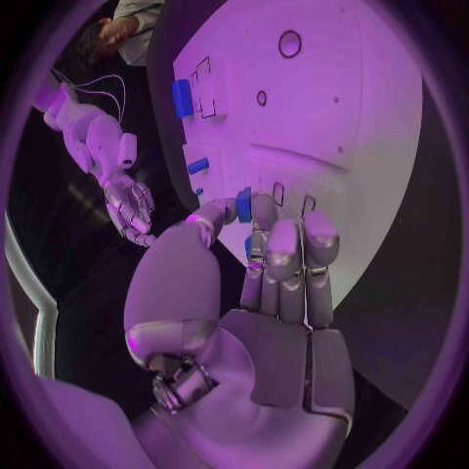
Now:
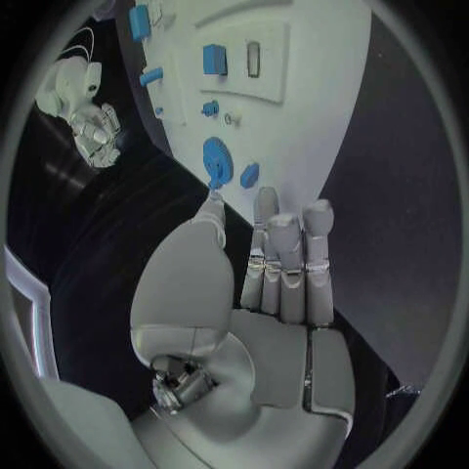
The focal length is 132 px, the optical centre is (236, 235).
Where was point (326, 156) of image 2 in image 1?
[351, 278]
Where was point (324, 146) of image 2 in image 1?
[351, 272]
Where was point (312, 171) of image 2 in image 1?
[339, 285]
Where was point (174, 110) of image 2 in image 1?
[215, 198]
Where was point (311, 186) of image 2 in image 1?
[337, 293]
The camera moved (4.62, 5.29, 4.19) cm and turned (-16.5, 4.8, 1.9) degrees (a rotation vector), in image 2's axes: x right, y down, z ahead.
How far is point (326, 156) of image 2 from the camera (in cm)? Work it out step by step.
Match in image 1: (351, 278)
Lens distortion: too large to triangulate
Depth by eye ≈ 8.7 cm
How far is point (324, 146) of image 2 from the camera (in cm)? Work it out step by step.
Match in image 1: (351, 272)
Lens distortion: too large to triangulate
Depth by eye ≈ 8.3 cm
